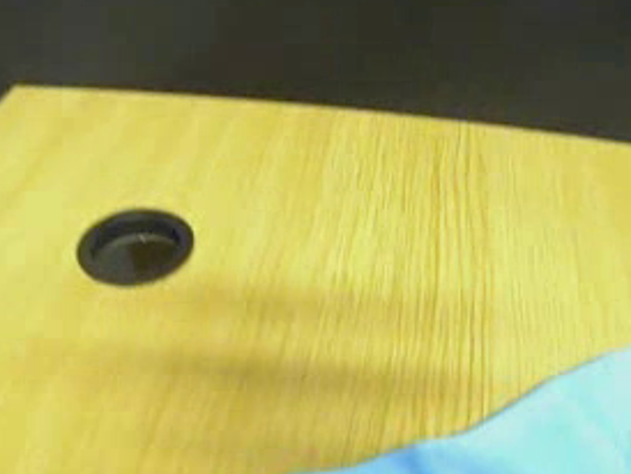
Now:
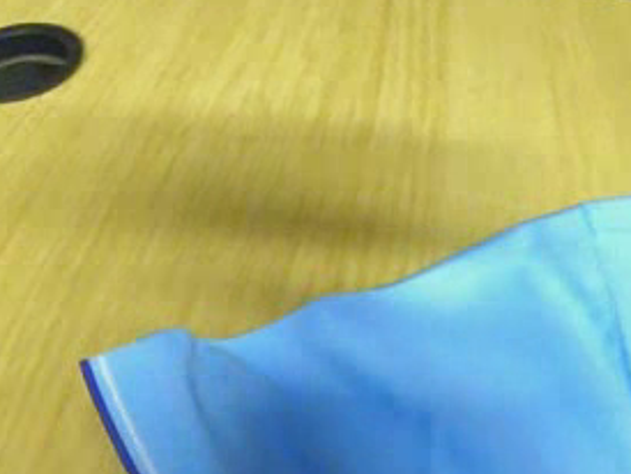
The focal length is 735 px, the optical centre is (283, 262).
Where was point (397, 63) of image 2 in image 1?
[450, 235]
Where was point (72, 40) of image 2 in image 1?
[180, 224]
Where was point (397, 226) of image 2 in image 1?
[462, 379]
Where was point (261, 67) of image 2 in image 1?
[343, 246]
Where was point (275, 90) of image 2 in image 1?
[357, 267]
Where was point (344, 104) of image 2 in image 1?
[412, 276]
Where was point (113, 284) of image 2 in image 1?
[253, 440]
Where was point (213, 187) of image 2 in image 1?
[320, 355]
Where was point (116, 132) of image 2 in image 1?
[234, 310]
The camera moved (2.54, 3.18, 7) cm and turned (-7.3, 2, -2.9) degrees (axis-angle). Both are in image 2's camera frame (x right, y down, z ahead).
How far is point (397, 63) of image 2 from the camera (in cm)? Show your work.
Match in image 1: (450, 235)
Lens distortion: too large to triangulate
Depth ≈ 27.1 cm
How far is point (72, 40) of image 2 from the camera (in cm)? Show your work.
Match in image 1: (180, 224)
Lens distortion: too large to triangulate
Depth ≈ 26.7 cm
